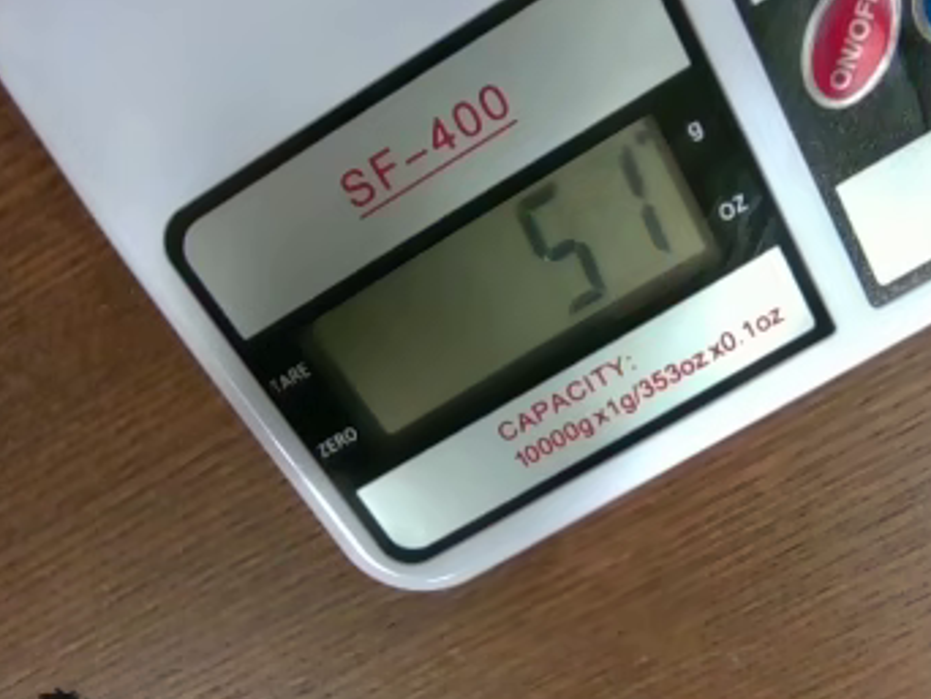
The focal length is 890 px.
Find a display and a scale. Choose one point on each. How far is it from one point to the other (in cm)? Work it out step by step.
Display: pixel (600, 232), depth ≈ 11.1 cm
Scale: pixel (679, 169), depth ≈ 10.9 cm
Difference across the image ≈ 1.2 cm
Depth difference = 11.1 − 10.9 = 0.2 cm
Straight-line distance = √(difference across the image² + depth difference²) = √(1.2² + 0.2²) = 1.2 cm
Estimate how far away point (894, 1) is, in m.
0.104
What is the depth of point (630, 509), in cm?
13.9
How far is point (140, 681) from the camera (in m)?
0.147
